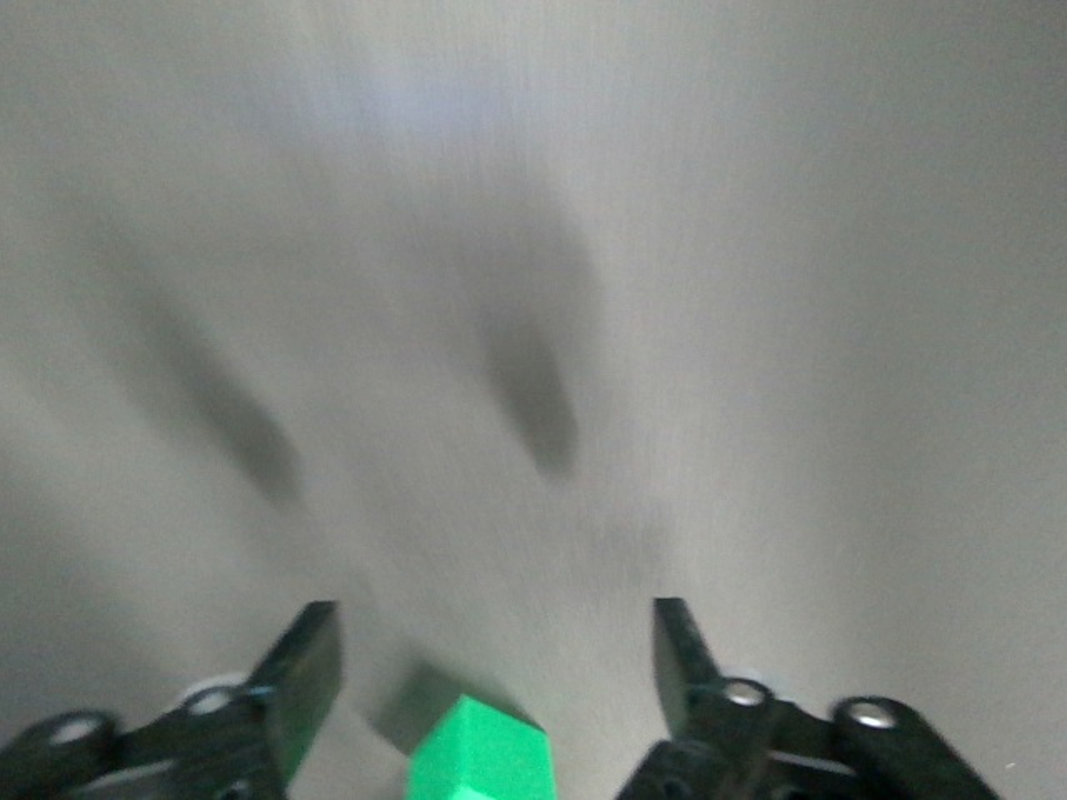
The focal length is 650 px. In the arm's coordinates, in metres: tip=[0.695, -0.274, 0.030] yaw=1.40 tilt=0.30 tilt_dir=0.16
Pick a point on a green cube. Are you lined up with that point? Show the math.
Green cube: pixel (479, 754)
Where the gripper would land: (492, 570)
Error right in the picture ≈ -0.007 m
Error up in the picture ≈ -0.051 m
Picture right, in the arm's axes = (cos(yaw), sin(yaw)) = (cos(1.40), sin(1.40)) = (0.170, 0.985)
Picture up, in the arm's axes = (-sin(yaw), cos(yaw)) = (-0.985, 0.170)
Move = error right · picture right + error up · picture up = -0.007 · (0.170, 0.985) + (-0.051) · (-0.985, 0.170) = (0.049, -0.016) m
Target = tip + move = (0.695, -0.274) + (0.049, -0.016) = (0.744, -0.290) m
Distance to move = √(0.049² + (-0.016)²) = 0.052 m
Lined up (within 0.02 m)? 0.052 ≥ 0.02, so no
